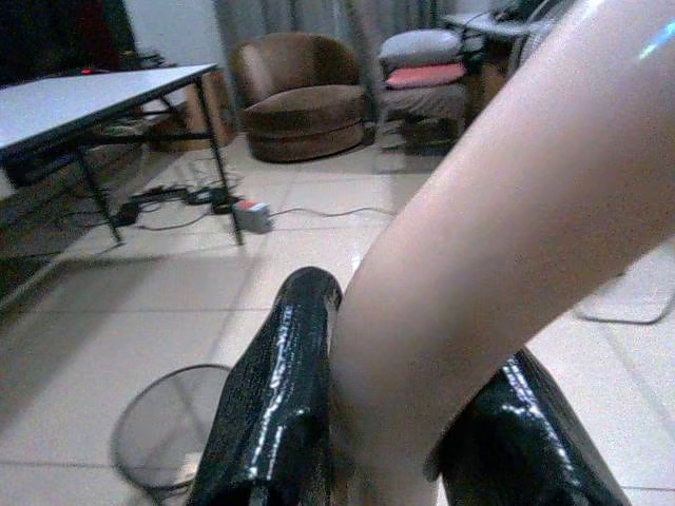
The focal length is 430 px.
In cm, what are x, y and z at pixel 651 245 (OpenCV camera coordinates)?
(4.5, 0.0, 6.1)

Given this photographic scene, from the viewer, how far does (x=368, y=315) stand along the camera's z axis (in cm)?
6.0

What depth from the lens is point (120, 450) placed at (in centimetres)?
66.6

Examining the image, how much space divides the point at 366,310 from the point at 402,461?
0.083 ft

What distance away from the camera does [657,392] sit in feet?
2.980

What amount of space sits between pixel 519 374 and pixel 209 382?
0.824 meters

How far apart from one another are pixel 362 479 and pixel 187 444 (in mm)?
886

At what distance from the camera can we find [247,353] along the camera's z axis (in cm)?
6.6

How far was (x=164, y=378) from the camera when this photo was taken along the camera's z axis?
2.477ft

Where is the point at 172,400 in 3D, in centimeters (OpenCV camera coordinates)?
(-30.4, 28.0, 78.0)

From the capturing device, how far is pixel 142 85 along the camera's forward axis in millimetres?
1082

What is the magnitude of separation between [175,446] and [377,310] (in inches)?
35.21

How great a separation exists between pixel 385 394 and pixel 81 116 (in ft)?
3.184

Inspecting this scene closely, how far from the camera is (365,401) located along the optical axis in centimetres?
6.1

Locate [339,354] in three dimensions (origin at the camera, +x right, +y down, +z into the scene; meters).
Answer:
(0.000, 0.016, 0.064)

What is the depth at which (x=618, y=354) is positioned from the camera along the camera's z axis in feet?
3.251

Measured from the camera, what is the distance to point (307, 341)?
6.3cm
